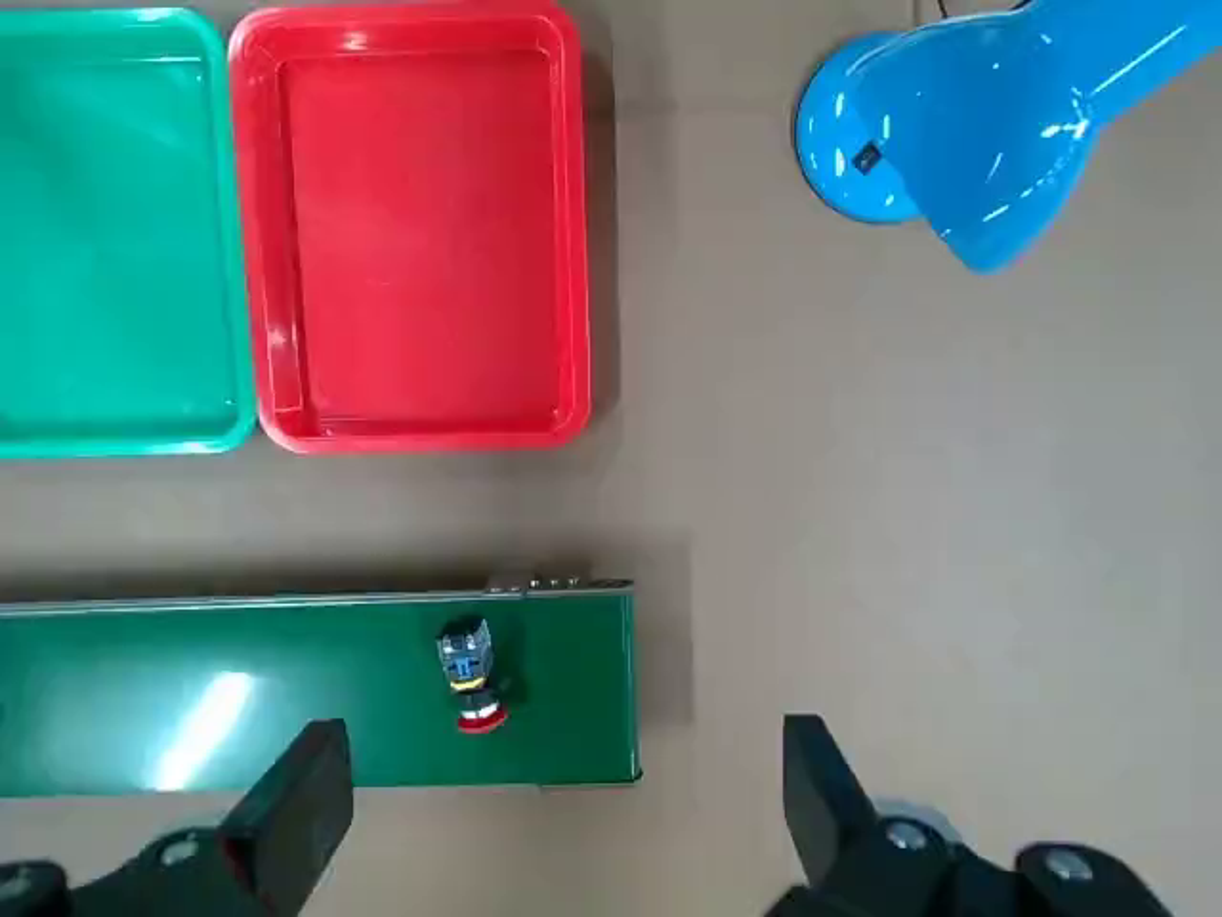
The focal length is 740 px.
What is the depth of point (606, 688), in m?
0.564
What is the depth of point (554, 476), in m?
0.612
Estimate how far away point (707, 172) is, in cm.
58.0
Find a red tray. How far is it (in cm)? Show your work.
Position in the image: (413, 186)
Edges: (245, 232), (583, 220)
Size in pixels = √((583 - 245)² + (232 - 220)²) = 338 px
Physical size ≈ 25.9 cm
Depth = focal length × physical size / size in pixels = 740 × 25.9 / 338 = 56.7 cm
